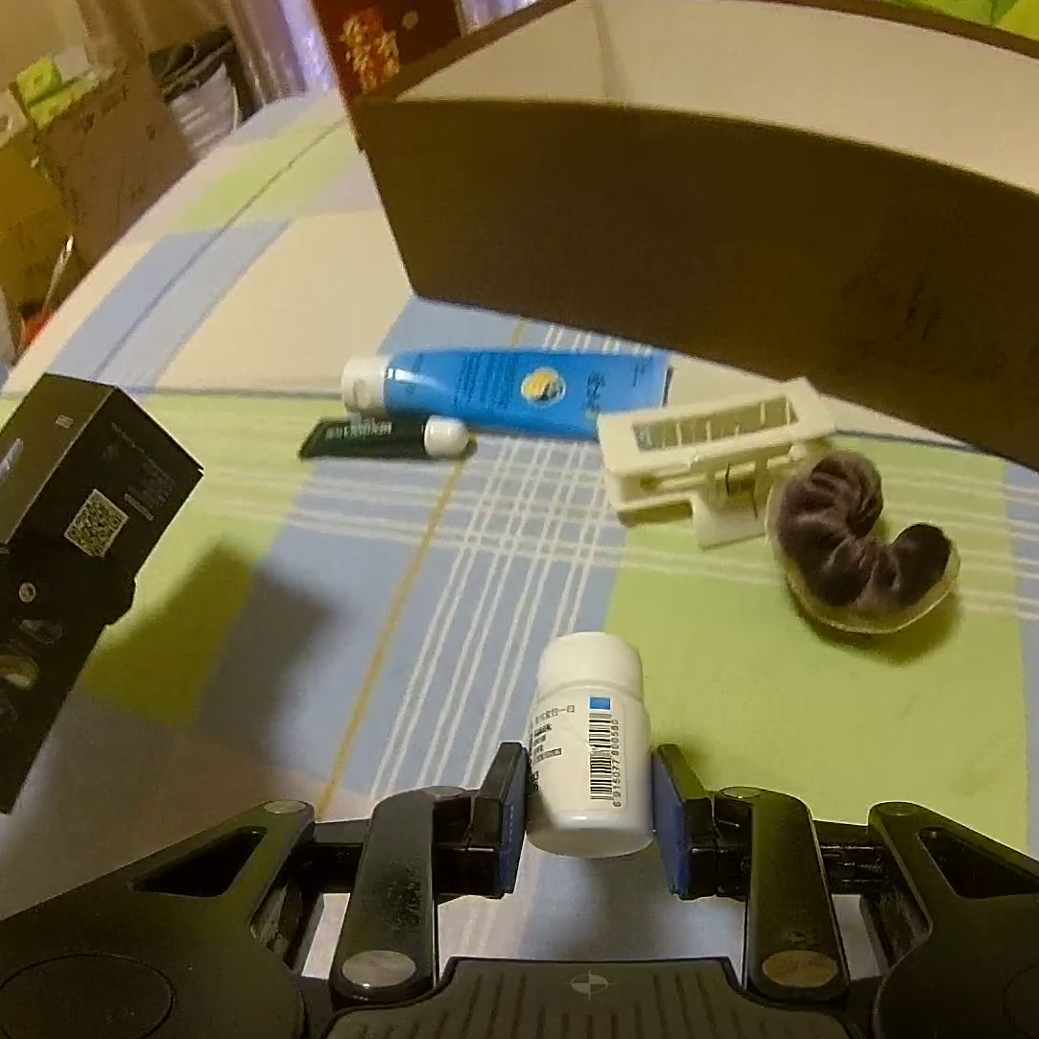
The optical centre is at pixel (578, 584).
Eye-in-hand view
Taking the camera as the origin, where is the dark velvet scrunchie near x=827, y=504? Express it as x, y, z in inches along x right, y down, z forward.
(2.9, -1.0, 8.4)
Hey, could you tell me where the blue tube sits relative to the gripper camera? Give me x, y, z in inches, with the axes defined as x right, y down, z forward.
(-1.2, -3.3, 11.5)
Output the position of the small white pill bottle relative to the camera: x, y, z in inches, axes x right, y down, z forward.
(0.0, 1.5, 4.8)
